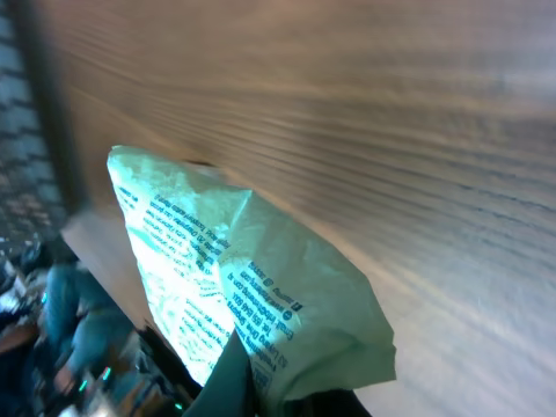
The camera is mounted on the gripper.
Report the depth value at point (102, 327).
64.1 in
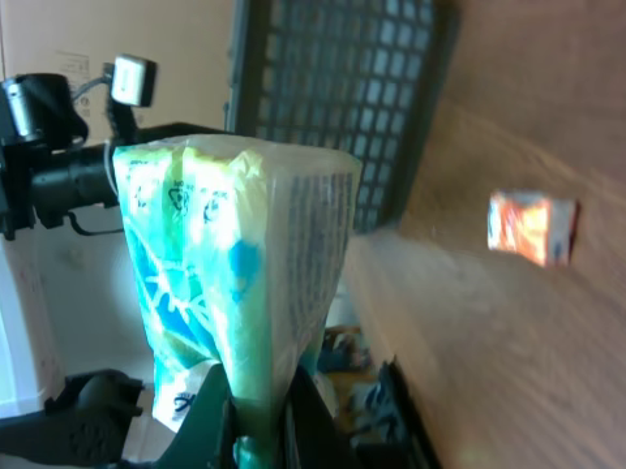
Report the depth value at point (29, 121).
13.9 in
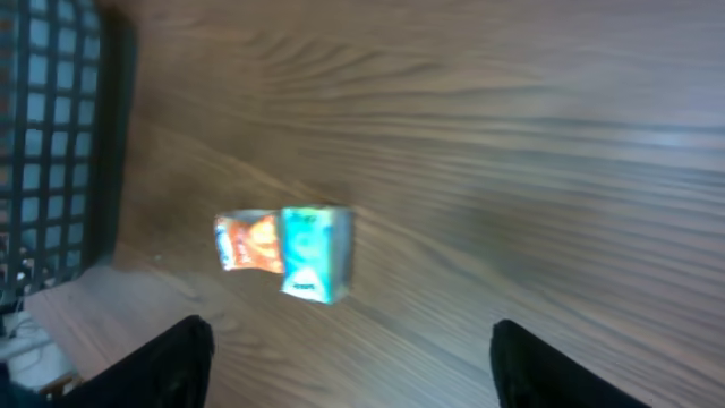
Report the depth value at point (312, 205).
12.4 in
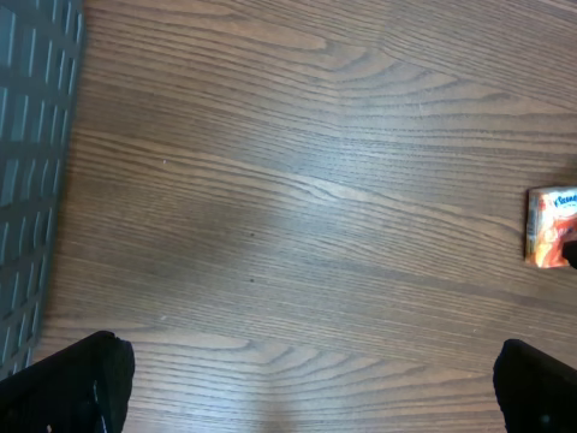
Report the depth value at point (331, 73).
13.7 in
